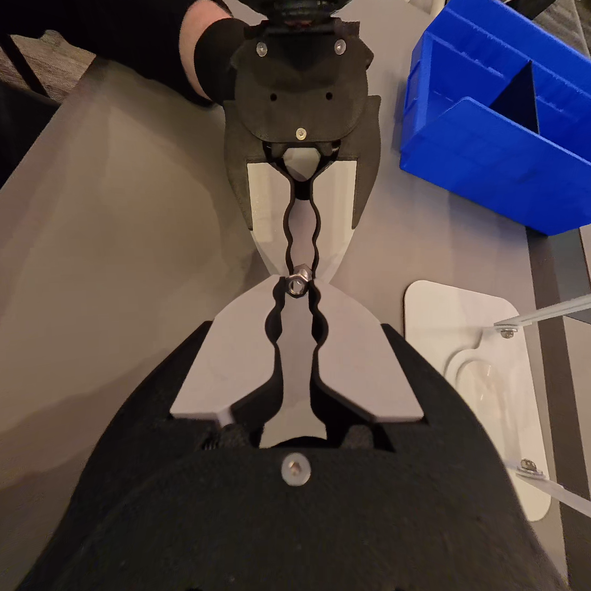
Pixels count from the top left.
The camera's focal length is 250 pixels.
Weighing the point at (206, 217) against the point at (349, 353) for camera distance, the nearer is the point at (349, 353).
The real-world distance between the point at (332, 377) and the point at (424, 129) is approximately 12.2 inches.
In this image, the depth of the point at (174, 392) is roughly 2.7 inches.
Measured from the camera, the point at (424, 129) is 10.6 inches away.
In camera coordinates, the point at (332, 377) has a depth of 2.9 inches.
Judging by eye, the point at (198, 351) is 3.2 inches from the camera.
Seen from the camera, the point at (384, 360) lies at a depth of 3.1 inches.
